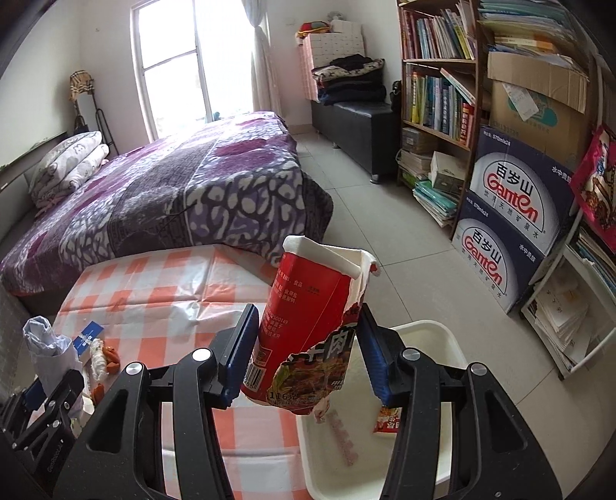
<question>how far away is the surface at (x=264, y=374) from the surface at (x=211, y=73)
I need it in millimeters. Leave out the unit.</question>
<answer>2685</answer>
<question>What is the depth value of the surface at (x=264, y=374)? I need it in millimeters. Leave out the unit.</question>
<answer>99</answer>
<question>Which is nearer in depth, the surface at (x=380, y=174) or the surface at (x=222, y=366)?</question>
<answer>surface at (x=222, y=366)</answer>
